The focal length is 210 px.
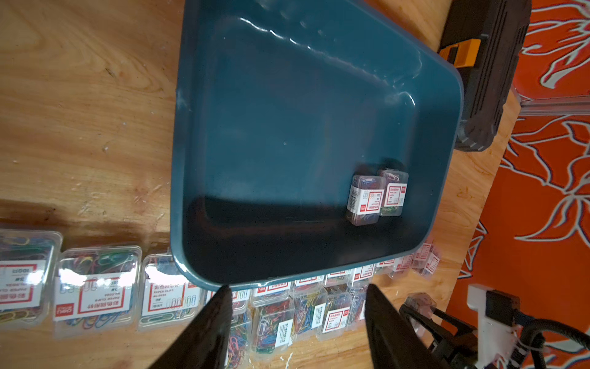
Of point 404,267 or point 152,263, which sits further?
point 404,267

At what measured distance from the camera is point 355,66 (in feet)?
0.868

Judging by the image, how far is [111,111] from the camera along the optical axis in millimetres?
170

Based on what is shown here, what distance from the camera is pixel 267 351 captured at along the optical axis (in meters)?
0.279

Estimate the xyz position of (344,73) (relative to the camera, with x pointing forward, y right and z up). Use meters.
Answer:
(0.266, 0.059, 0.127)

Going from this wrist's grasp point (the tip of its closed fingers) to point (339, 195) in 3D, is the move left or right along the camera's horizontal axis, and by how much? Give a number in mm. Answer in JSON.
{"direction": "right", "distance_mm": 61}

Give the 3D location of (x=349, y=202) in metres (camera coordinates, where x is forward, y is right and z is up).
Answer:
(0.308, 0.077, -0.033)

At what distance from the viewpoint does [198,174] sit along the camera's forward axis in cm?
20.6

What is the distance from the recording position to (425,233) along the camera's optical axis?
1.055 ft

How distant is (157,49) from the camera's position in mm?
176

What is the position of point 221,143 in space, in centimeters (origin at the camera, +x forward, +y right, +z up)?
(21.3, -7.9, 3.4)

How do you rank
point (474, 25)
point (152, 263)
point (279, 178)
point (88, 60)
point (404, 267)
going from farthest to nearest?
point (404, 267)
point (474, 25)
point (279, 178)
point (152, 263)
point (88, 60)

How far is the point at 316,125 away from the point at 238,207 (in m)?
0.133

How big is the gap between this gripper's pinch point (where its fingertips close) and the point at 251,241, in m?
0.157

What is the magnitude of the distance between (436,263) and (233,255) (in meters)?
0.464

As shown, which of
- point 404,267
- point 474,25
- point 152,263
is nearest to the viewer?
point 152,263

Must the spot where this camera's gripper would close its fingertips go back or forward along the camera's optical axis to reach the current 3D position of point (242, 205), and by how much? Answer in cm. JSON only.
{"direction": "forward", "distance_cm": 14.2}

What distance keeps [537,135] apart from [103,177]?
0.971 meters

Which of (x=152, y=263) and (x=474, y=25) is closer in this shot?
(x=152, y=263)

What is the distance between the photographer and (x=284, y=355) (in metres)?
0.327

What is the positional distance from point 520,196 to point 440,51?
0.557 m

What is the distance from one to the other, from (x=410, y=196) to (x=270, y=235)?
0.245 metres

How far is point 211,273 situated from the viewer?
0.175 metres

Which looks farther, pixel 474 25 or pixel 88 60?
pixel 474 25

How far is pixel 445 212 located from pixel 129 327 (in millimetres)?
590

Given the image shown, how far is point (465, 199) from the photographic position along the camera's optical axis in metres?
0.524

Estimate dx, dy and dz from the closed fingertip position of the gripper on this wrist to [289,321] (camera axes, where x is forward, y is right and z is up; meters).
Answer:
(0.186, -0.012, -0.132)
